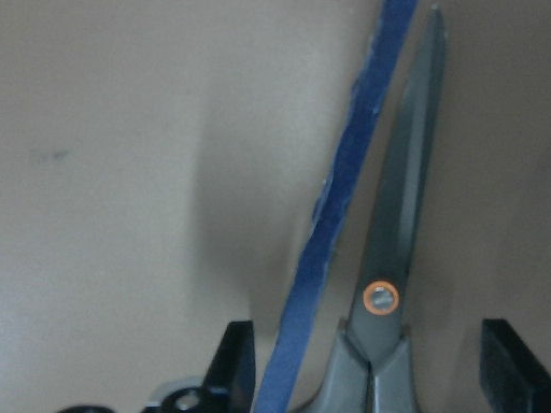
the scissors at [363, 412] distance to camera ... 16 cm
